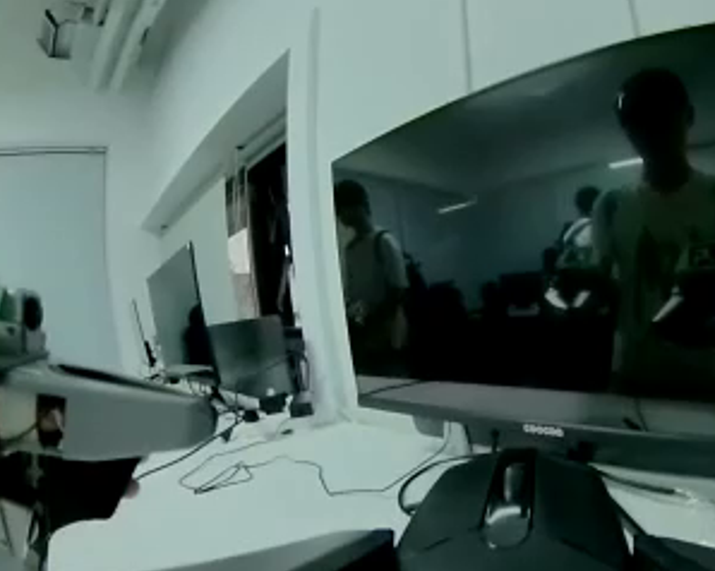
* **camera depth of the spot at pixel (581, 257):** 26.5 cm.
* **line length the spot at pixel (550, 135) to the spot at pixel (634, 149):** 7.8 cm.
* **viewer distance to the spot at pixel (634, 149):** 22.5 cm.
* **depth to the spot at pixel (569, 113):** 26.9 cm.
